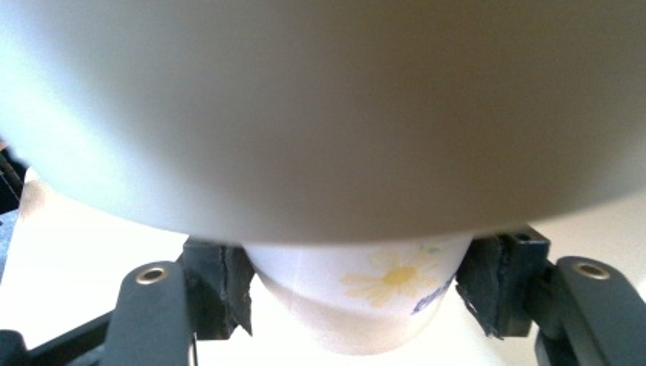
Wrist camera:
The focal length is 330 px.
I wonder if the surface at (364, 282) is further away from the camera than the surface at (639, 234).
nope
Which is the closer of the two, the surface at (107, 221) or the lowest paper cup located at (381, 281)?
the lowest paper cup located at (381, 281)
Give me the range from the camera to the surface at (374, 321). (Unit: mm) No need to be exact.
71 millimeters
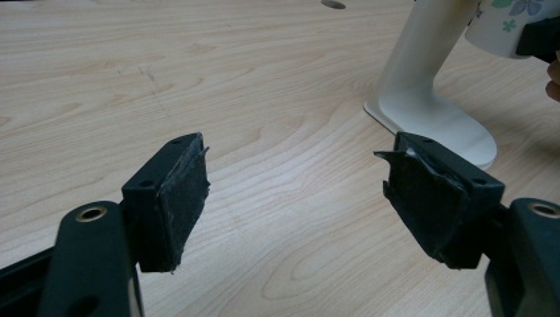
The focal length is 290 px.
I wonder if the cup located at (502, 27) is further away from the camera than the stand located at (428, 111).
nope
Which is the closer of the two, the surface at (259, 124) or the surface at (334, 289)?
the surface at (334, 289)
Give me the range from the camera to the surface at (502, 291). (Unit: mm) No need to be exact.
66 millimeters
